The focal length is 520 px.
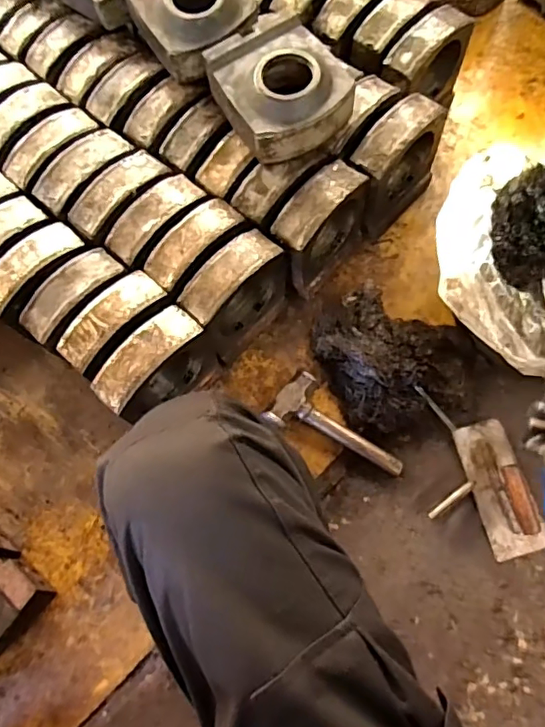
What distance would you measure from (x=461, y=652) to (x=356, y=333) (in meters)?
0.490

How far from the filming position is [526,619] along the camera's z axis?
74.7 centimetres

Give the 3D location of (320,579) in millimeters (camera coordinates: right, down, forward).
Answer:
(31, 138, 329)

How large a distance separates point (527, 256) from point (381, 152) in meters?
0.311

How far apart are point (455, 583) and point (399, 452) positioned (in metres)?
0.205

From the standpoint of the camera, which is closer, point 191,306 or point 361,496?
point 191,306

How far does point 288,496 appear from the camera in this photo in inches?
13.43

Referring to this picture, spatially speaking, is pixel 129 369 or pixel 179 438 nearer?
pixel 179 438

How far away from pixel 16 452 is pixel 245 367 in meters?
0.409

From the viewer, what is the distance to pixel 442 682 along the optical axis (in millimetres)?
725

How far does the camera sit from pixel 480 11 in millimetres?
1102

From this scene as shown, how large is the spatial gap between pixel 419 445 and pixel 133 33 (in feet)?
2.831

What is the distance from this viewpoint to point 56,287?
73.2 cm

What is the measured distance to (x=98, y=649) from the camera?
75.9cm

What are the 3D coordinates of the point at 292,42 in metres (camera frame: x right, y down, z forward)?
(0.030, -0.469, 0.755)

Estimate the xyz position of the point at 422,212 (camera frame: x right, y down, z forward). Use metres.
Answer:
(0.279, -0.281, 0.963)

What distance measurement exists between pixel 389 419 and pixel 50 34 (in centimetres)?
87.9

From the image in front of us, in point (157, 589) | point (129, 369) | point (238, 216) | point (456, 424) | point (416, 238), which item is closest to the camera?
point (157, 589)

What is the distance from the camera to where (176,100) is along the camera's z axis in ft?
2.716

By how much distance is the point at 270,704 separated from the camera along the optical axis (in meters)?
0.301

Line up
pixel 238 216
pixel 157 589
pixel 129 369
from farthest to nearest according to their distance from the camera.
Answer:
pixel 238 216 > pixel 129 369 > pixel 157 589

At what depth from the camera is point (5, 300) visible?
2.455 feet
